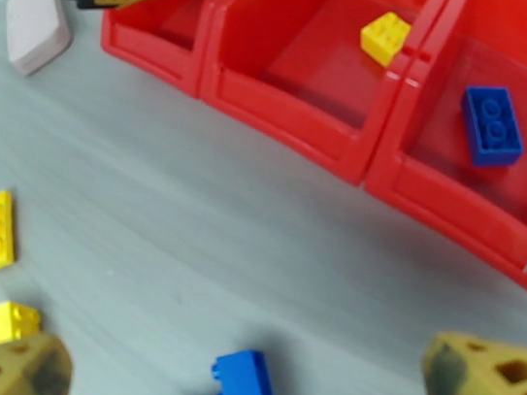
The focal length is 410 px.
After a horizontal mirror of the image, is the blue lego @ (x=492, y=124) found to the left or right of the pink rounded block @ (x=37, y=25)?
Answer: left
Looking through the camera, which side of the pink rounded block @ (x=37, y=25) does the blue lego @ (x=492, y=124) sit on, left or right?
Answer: right
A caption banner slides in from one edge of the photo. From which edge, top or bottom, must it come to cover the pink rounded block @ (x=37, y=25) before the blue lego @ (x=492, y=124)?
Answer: top
